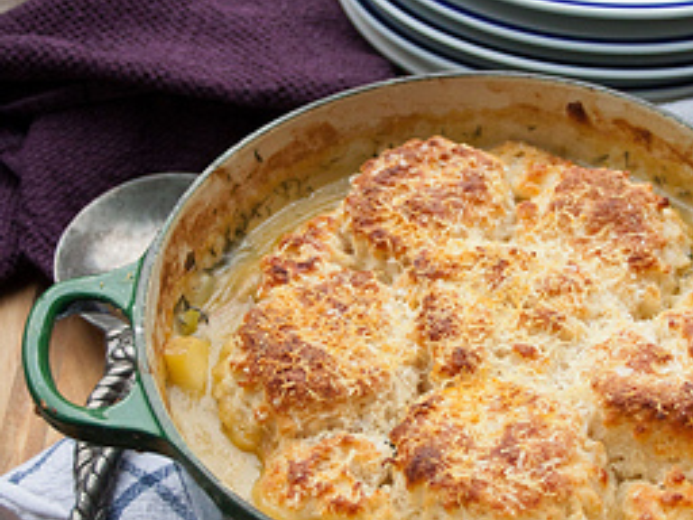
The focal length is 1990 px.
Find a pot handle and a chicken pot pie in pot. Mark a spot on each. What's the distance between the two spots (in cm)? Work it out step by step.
Pot handle: pixel (41, 375), depth ≈ 73.9 cm
Chicken pot pie in pot: pixel (485, 358), depth ≈ 78.6 cm
Gap across the image ≈ 16.6 cm
Depth gap = 78.6 - 73.9 = 4.7 cm
Straight-line distance = sqrt(gap across the image^2 + depth gap^2) = sqrt(16.6^2 + 4.7^2) = 17.3 cm
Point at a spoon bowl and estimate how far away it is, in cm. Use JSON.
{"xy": [115, 234], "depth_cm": 93.4}
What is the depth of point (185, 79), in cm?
96.3
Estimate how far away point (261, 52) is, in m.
0.995
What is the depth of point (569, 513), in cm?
73.8
